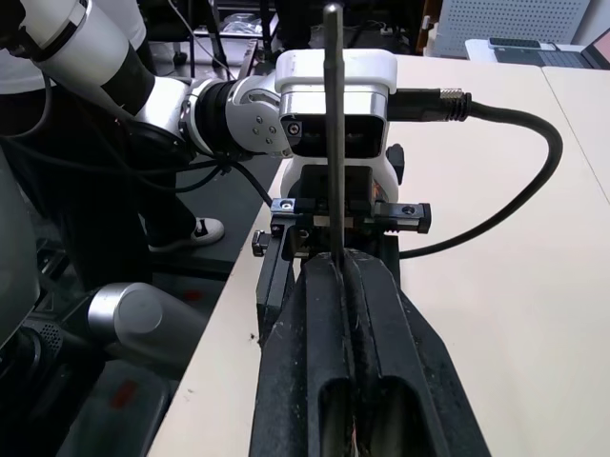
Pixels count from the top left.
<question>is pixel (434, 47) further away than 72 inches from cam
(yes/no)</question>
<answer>No</answer>
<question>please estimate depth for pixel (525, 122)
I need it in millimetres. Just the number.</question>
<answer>150</answer>
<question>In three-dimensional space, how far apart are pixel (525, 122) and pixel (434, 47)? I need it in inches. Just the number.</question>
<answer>59.9</answer>
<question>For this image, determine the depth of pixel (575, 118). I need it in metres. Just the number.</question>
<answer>0.544</answer>
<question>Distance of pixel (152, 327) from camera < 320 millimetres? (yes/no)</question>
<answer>No</answer>
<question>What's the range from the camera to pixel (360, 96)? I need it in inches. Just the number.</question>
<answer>5.5</answer>
